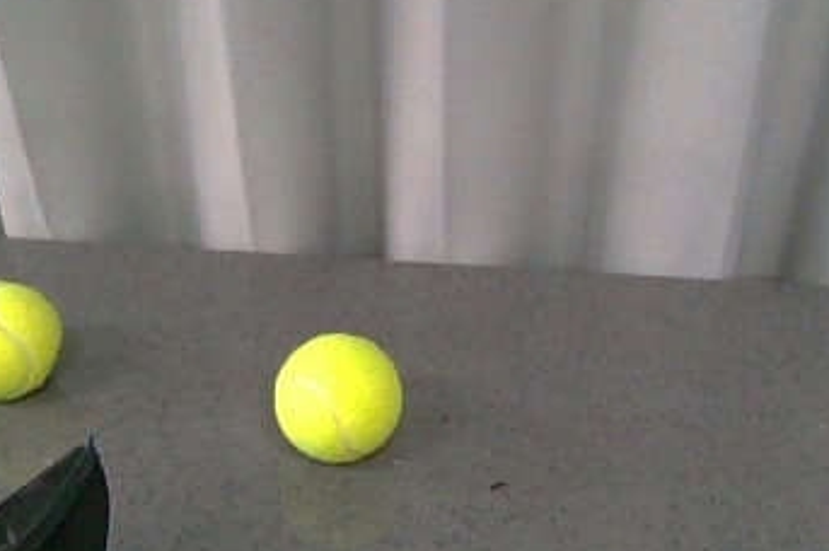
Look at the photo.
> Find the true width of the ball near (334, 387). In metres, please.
About 0.067 metres across.
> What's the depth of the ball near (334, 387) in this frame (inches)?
Looks like 19.5 inches.
